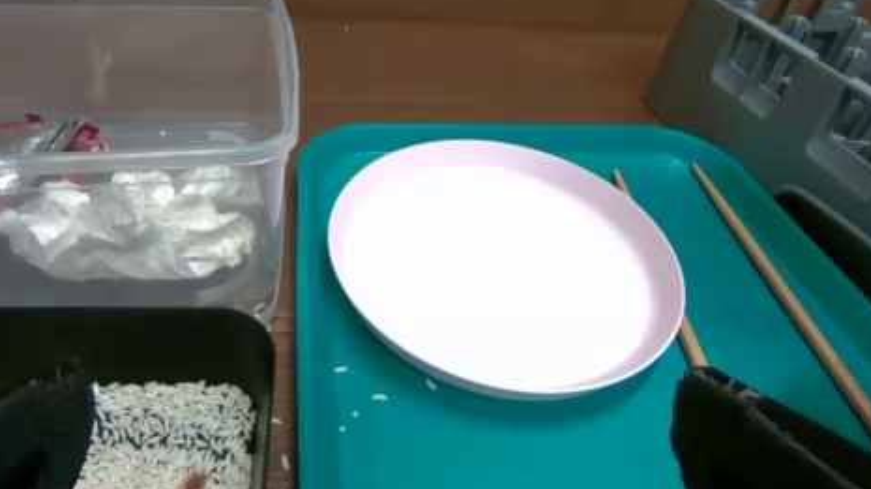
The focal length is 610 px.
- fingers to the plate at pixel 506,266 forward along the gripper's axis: 20.7 centimetres
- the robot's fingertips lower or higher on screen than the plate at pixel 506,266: lower
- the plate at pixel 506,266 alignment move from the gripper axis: right 6.6 centimetres and down 11.9 centimetres
